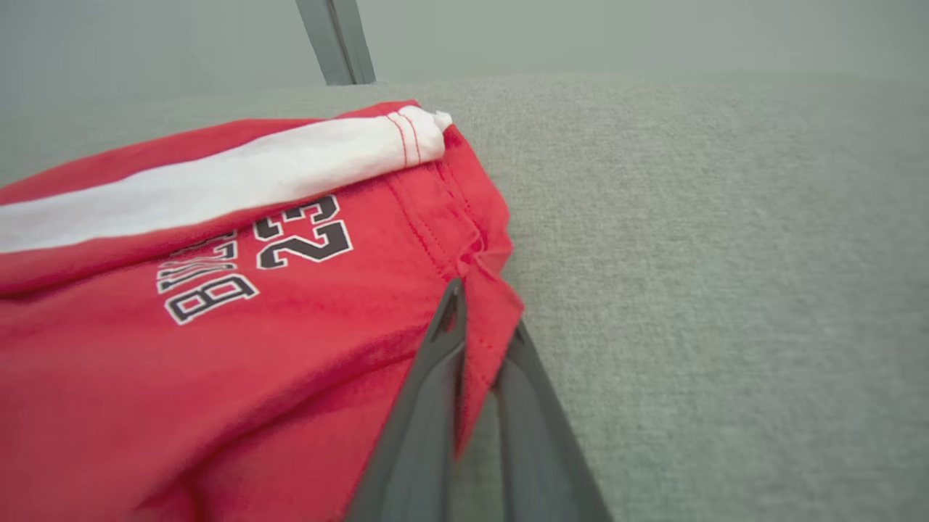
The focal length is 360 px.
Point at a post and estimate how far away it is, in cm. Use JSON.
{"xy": [337, 40], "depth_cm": 48.6}
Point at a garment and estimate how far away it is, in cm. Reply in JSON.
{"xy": [218, 289], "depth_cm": 11.3}
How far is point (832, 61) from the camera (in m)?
0.480
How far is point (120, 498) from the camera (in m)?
0.077
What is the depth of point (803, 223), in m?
0.131
